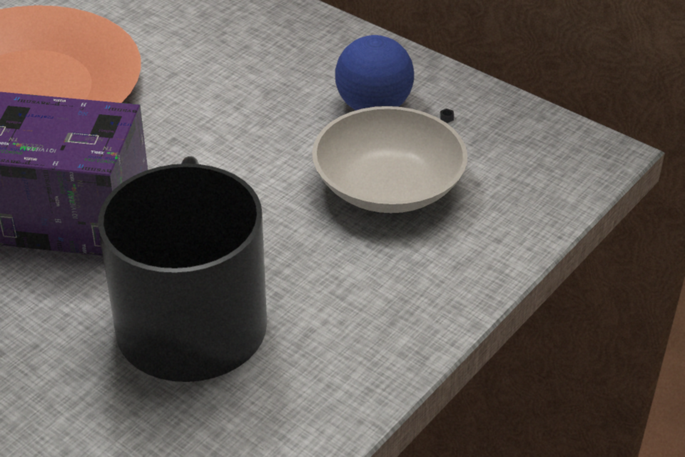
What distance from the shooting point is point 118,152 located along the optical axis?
2.609 feet

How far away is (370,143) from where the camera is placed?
0.901m

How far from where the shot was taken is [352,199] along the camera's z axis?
833mm

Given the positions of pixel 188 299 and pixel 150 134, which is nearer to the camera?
pixel 188 299

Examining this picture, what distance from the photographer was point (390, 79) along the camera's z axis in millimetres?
902

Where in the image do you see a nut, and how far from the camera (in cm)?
(447, 115), 93.9 cm

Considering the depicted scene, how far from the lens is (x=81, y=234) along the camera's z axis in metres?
0.816

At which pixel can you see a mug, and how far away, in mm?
(191, 302), 707 mm

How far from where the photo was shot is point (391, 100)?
910mm

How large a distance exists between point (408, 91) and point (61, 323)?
298 mm

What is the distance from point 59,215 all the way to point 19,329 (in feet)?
0.251

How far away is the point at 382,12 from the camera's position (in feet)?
3.629

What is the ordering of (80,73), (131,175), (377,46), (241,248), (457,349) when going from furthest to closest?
1. (80,73)
2. (377,46)
3. (131,175)
4. (457,349)
5. (241,248)

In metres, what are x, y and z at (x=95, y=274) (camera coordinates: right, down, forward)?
(-0.155, 0.029, 0.815)

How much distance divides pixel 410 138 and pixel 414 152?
10 millimetres

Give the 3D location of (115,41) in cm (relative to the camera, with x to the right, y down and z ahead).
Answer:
(-17.1, -14.0, 97.8)

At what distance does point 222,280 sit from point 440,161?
0.234m

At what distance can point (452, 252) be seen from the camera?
833 millimetres

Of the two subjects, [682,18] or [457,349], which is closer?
[457,349]
